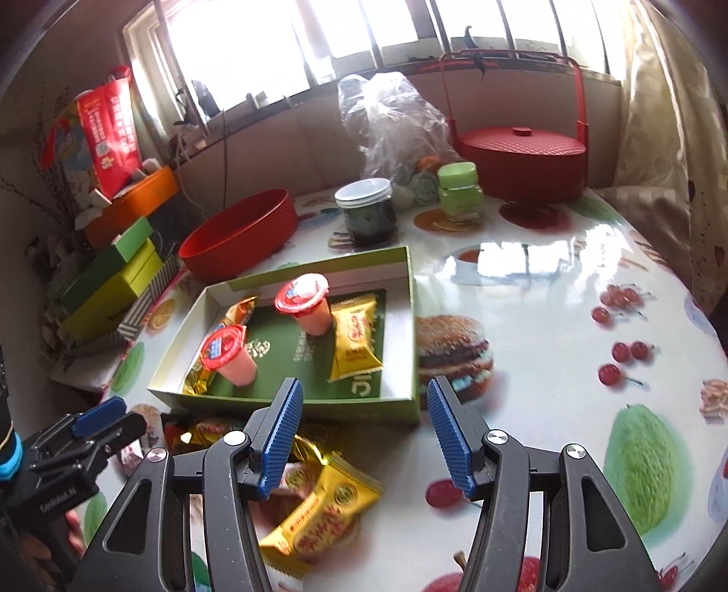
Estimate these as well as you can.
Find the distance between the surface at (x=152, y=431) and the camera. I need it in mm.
208 millimetres.

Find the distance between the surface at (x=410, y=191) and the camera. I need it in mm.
363 millimetres.

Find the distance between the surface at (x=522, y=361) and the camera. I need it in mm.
170 millimetres.

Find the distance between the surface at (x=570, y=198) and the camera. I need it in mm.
297 millimetres.

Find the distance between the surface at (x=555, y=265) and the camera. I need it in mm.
222 millimetres.

